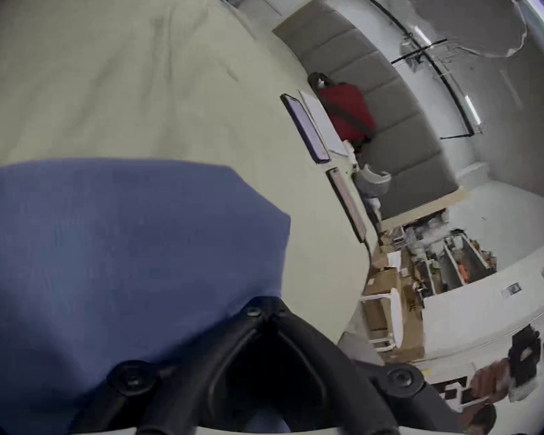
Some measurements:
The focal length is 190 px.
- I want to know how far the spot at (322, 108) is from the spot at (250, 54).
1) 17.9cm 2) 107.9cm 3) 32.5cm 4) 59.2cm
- 3)
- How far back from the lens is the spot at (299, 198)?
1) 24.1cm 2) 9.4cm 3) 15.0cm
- 1)
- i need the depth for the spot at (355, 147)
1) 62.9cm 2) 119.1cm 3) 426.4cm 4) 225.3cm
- 1)
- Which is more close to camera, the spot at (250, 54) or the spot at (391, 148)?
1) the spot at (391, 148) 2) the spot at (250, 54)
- 2)
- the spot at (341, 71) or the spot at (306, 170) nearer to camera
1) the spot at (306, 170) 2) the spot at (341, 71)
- 1)
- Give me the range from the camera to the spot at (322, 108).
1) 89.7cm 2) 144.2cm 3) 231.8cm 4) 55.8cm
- 4)
